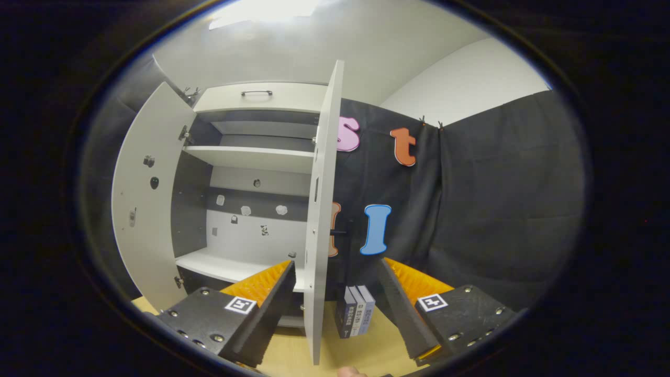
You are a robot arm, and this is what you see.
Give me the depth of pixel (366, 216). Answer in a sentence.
Relative to the camera, pixel (366, 216) sits at a depth of 808 mm.
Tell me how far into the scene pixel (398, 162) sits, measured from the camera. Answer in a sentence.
The estimated depth of pixel (398, 162) from the camera is 843 mm.
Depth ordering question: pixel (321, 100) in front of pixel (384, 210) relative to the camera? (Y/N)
Y
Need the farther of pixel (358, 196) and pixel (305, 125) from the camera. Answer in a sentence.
Of the pair pixel (358, 196) and pixel (305, 125), the one farther out is pixel (358, 196).
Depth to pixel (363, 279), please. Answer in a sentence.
The camera sees pixel (363, 279) at a depth of 811 mm.
